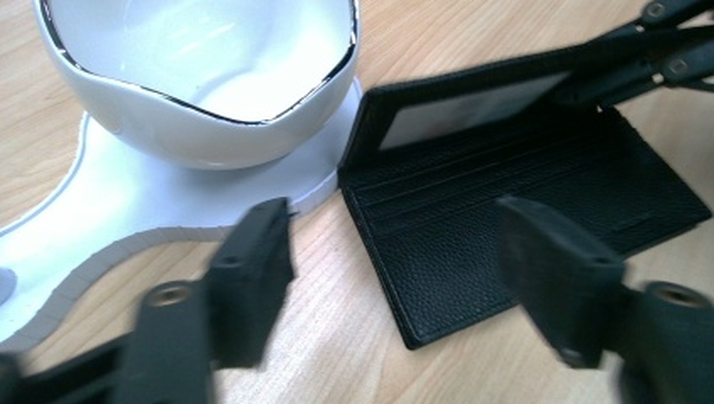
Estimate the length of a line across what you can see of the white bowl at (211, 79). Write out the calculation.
True span ≈ 11.0 cm
Edge pixels: (69, 84), (349, 84)
Span in pixels = 349 − 69 = 280 px
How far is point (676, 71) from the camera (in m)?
0.156
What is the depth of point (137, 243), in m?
0.185
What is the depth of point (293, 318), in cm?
17.5
